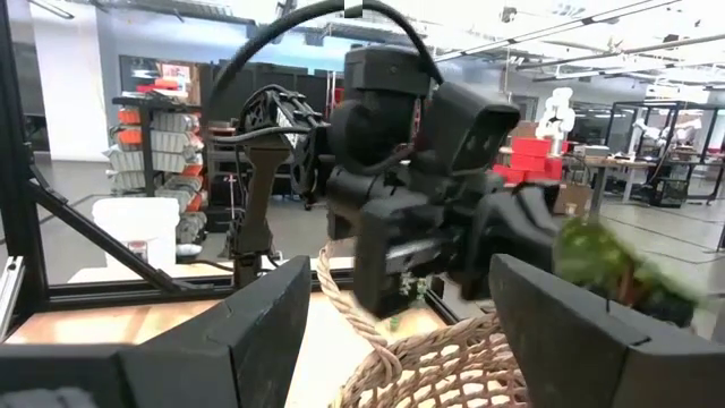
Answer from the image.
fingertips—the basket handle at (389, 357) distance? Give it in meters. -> 0.182 meters.
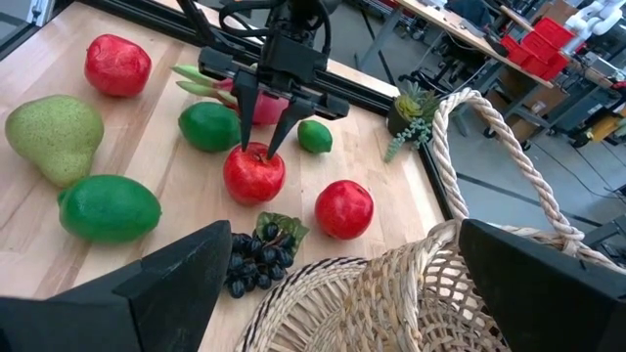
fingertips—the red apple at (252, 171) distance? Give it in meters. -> 0.283 meters.
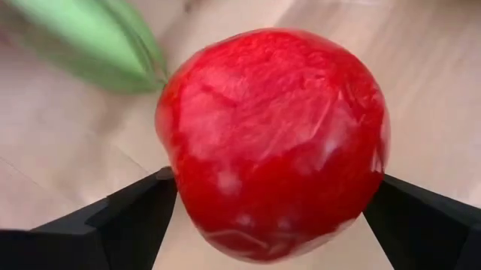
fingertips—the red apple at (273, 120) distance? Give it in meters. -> 0.049 meters.
